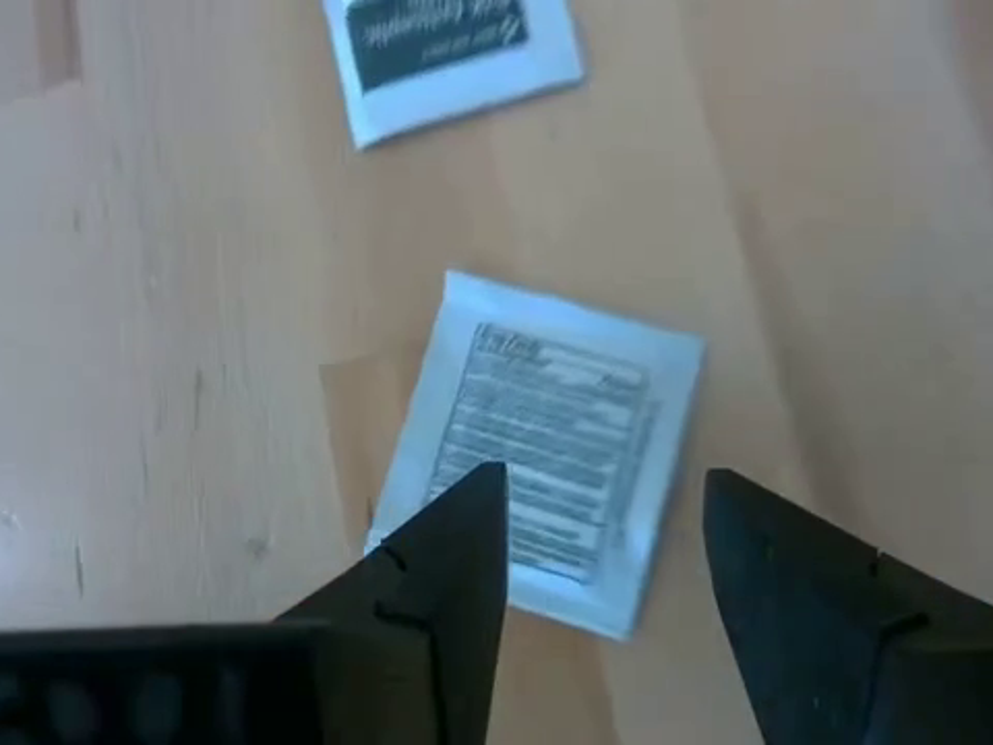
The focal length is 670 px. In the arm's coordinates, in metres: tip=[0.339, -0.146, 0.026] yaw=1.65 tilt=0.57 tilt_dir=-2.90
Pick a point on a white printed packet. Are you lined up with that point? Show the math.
White printed packet: at (557, 383)
Where the gripper would land: (615, 498)
Error right in the picture ≈ -0.010 m
Error up in the picture ≈ 0.021 m
Picture right, in the arm's axes = (cos(yaw), sin(yaw)) = (cos(1.65), sin(1.65)) = (-0.079, 0.997)
Picture up, in the arm's axes = (-sin(yaw), cos(yaw)) = (-0.997, -0.079)
Move = error right * picture right + error up * picture up = -0.010 * (-0.079, 0.997) + 0.021 * (-0.997, -0.079) = (-0.020, -0.012) m
Target = tip + move = (0.339, -0.146) + (-0.020, -0.012) = (0.319, -0.158) m
Length of the move = sqrt((-0.020)^2 + (-0.012)^2) = 0.023 m
Lined up (within 0.02 m)? 0.023 >= 0.02, so no
